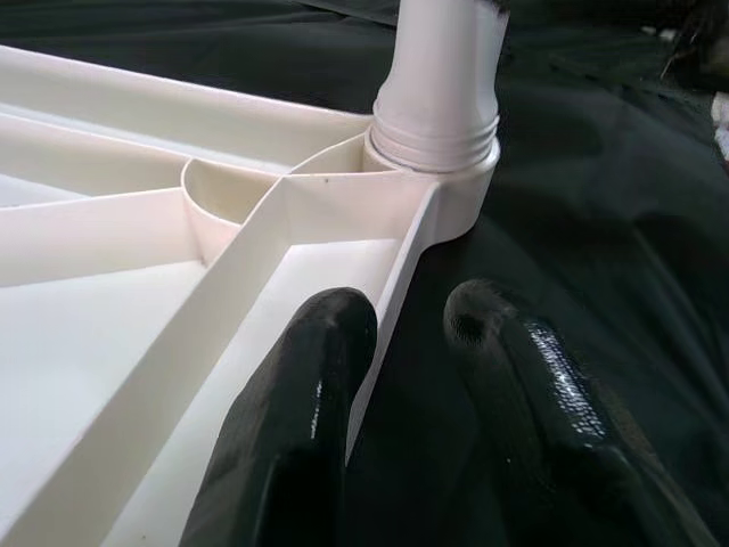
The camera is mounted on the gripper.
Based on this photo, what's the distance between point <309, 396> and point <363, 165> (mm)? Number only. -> 165
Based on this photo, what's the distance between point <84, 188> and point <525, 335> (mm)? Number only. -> 216
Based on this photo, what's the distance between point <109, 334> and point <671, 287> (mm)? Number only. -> 227
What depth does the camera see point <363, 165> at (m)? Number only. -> 0.214
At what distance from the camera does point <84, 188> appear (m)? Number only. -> 0.212
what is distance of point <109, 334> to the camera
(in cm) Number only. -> 16.6
